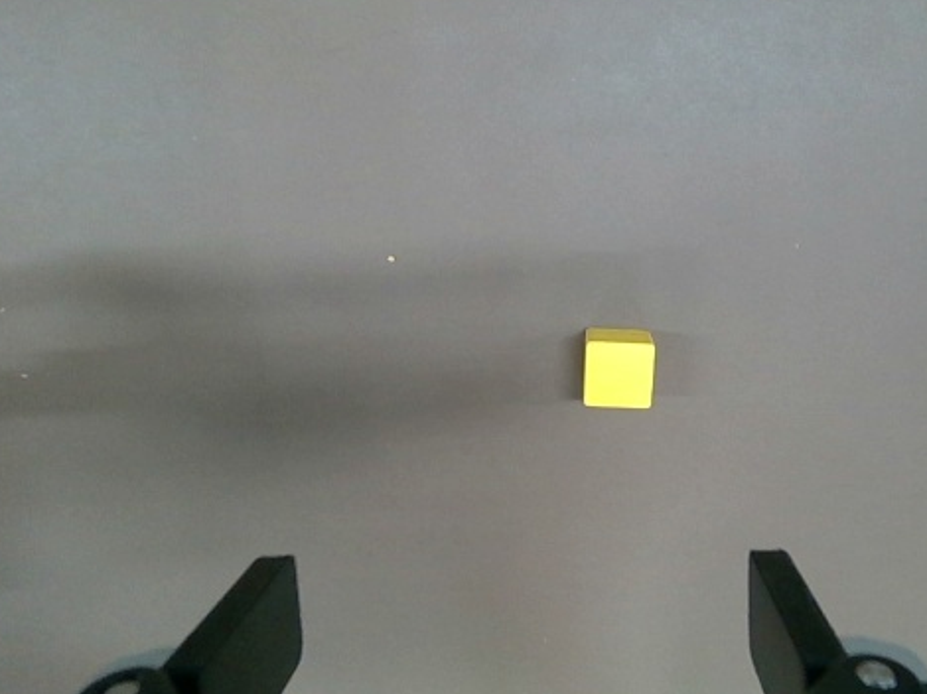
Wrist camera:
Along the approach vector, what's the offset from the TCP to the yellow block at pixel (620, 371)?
Looking down the gripper's axis, the fingertips are behind the yellow block at pixel (620, 371) by 15.0 in.

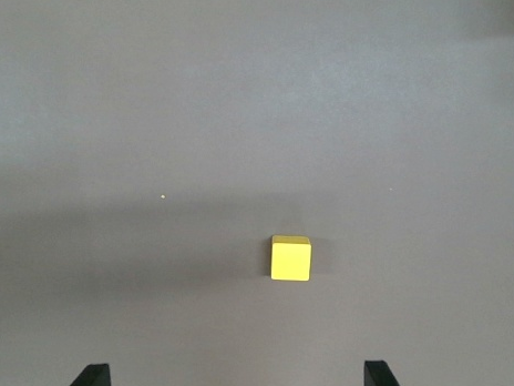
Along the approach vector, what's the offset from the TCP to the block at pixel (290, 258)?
Looking down the gripper's axis, the fingertips are behind the block at pixel (290, 258) by 15.0 in.

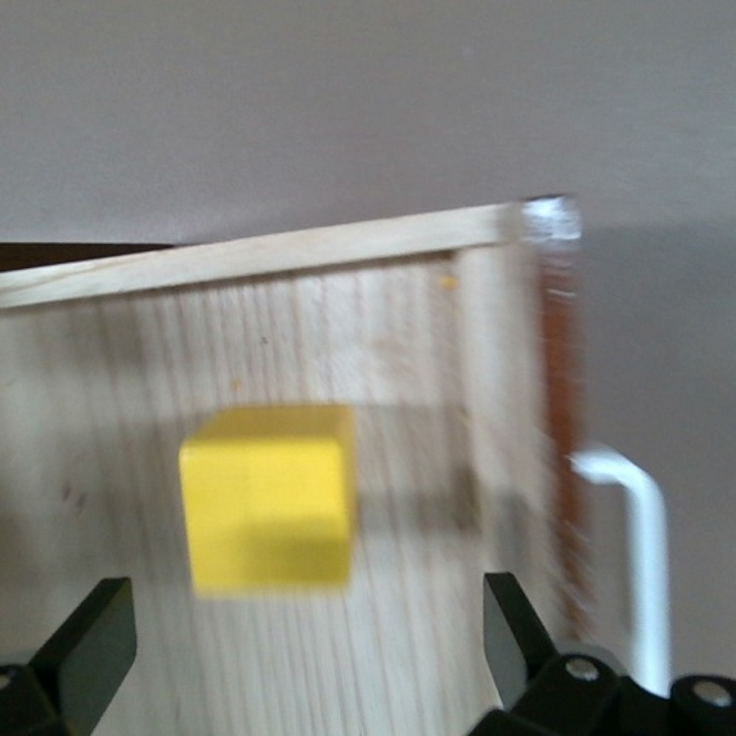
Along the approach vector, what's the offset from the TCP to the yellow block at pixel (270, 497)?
Looking down the gripper's axis, the fingertips are behind the yellow block at pixel (270, 497) by 0.3 in.

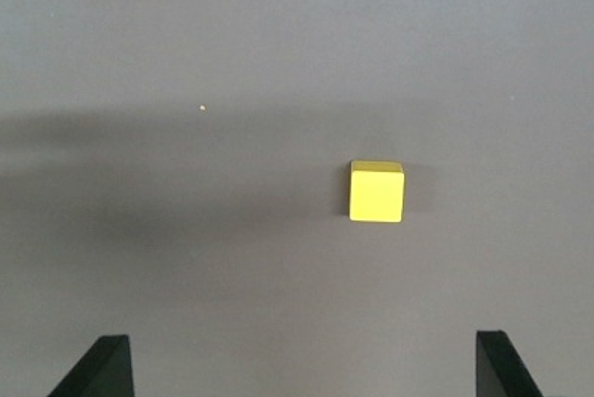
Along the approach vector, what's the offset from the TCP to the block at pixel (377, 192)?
Looking down the gripper's axis, the fingertips are behind the block at pixel (377, 192) by 15.0 in.

